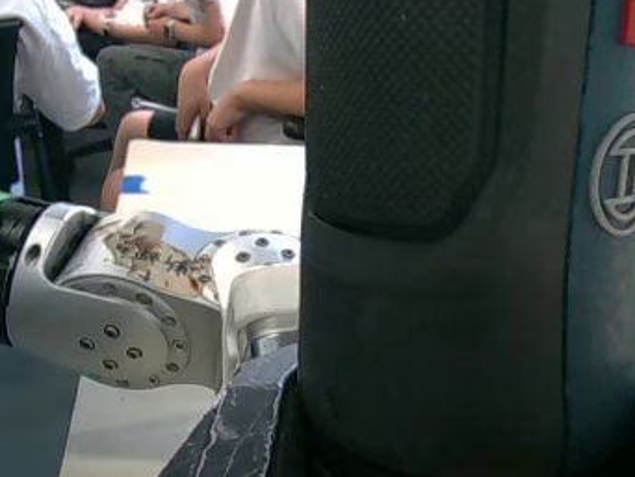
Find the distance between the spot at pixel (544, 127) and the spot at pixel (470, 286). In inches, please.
About 0.6 in apart.
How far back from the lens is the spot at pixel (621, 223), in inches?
The spot at pixel (621, 223) sits about 2.5 in away.
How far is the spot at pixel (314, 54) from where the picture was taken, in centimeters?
7.1 cm.
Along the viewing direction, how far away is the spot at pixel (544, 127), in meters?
Around 0.060 m.
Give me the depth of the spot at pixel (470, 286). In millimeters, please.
Roughly 63 mm from the viewpoint.
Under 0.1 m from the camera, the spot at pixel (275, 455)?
Yes.
